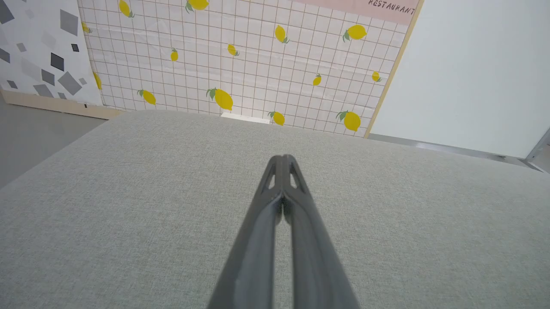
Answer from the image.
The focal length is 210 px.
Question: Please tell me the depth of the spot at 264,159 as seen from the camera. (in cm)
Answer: It's roughly 32.2 centimetres from the lens.

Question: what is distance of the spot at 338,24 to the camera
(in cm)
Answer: Approximately 76.3 centimetres.

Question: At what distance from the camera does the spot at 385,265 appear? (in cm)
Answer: 20.3 centimetres from the camera.

